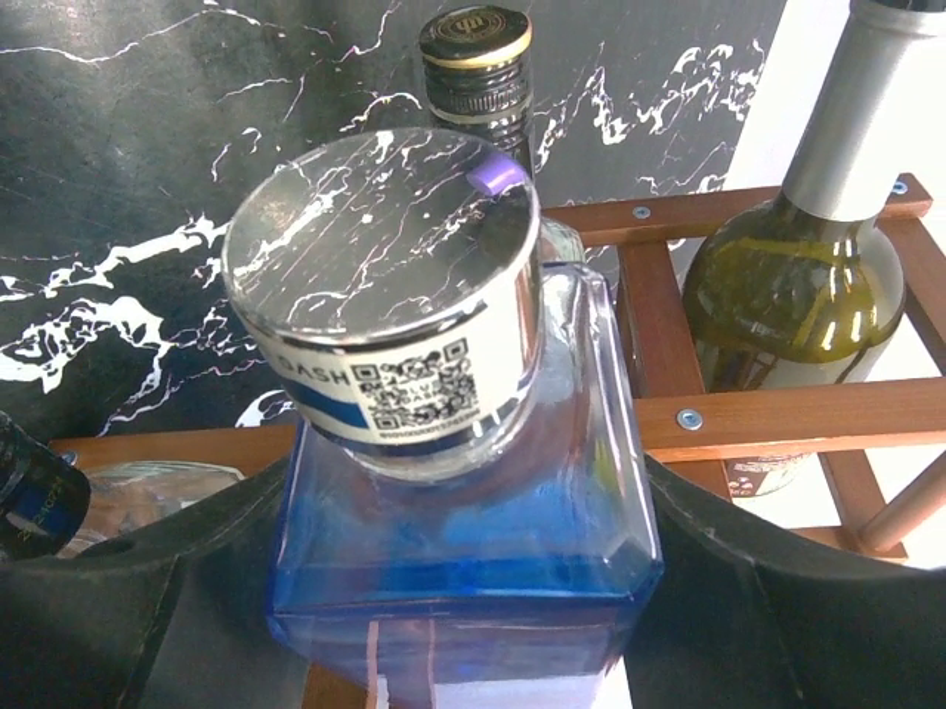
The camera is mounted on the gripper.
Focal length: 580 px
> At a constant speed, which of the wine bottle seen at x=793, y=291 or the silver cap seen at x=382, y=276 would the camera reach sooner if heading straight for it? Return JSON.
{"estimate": "the silver cap"}
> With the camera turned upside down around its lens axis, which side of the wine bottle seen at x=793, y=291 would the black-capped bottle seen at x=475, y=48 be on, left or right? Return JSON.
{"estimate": "right"}
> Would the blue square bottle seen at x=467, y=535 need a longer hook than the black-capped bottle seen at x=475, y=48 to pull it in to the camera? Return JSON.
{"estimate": "no"}
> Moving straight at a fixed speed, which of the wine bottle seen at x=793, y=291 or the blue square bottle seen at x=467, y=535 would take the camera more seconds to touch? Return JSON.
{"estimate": "the wine bottle"}
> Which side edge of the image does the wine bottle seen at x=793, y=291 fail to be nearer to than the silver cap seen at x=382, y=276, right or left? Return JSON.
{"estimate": "left"}
